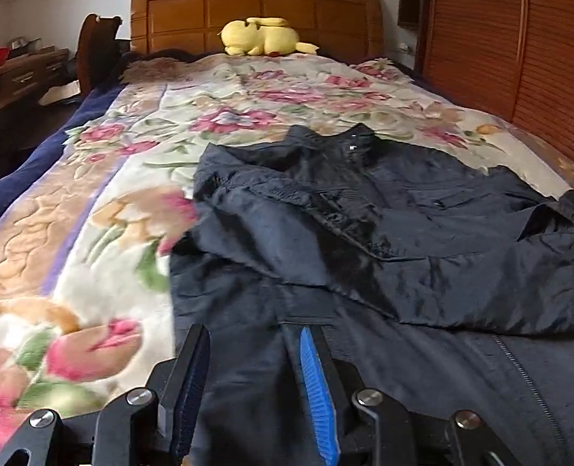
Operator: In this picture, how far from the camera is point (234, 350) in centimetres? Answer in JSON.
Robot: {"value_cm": 22.9}
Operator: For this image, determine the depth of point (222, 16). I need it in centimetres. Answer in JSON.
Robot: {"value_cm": 151.7}
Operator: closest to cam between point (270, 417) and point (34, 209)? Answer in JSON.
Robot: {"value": "point (270, 417)"}
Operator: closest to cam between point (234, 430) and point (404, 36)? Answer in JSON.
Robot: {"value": "point (234, 430)"}
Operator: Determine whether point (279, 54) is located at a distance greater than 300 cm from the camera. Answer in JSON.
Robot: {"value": false}
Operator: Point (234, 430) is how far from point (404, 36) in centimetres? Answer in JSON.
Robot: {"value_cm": 230.9}
